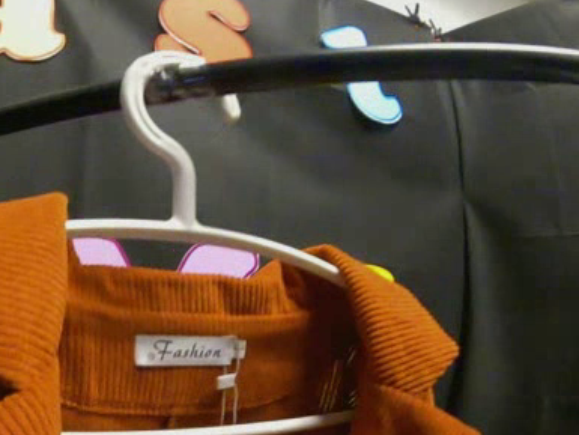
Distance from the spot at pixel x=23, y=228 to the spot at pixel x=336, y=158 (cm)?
79.6 centimetres
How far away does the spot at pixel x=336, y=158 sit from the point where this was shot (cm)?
90.7 centimetres
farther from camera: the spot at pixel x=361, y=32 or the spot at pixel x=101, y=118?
the spot at pixel x=361, y=32
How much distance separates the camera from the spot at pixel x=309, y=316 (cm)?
24.2 centimetres
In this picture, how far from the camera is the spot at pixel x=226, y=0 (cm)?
91.0 centimetres
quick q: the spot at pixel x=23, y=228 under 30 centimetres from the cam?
yep
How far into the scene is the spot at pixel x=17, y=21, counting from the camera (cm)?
70.1 centimetres
